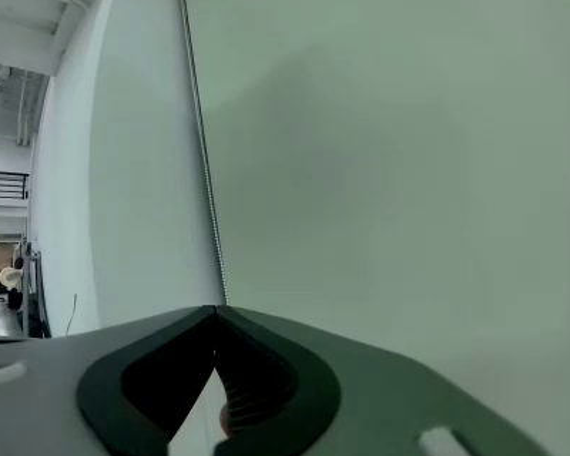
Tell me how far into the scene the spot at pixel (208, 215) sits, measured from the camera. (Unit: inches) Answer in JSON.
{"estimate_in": 15.2}
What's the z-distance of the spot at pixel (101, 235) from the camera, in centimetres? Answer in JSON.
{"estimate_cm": 20.5}
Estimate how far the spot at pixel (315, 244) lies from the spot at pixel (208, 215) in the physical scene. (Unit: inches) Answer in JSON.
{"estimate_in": 8.2}
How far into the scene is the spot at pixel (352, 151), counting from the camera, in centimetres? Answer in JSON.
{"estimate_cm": 26.0}
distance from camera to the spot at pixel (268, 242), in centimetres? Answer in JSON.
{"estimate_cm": 32.2}
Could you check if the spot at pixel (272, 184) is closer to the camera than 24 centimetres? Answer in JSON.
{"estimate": false}
